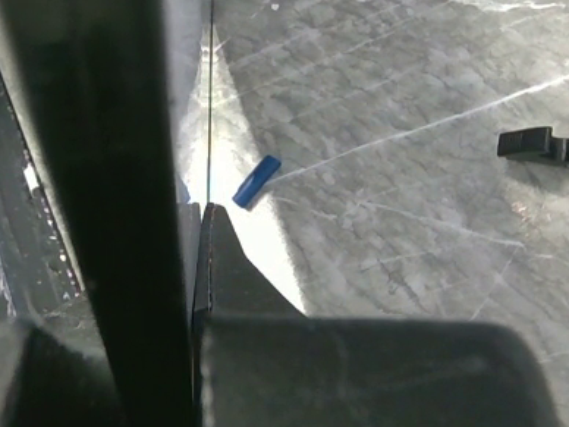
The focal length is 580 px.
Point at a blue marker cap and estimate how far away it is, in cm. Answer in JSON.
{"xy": [269, 165], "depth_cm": 39.7}
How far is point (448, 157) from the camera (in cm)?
34.0
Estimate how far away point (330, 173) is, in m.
0.38
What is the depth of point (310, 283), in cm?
35.6
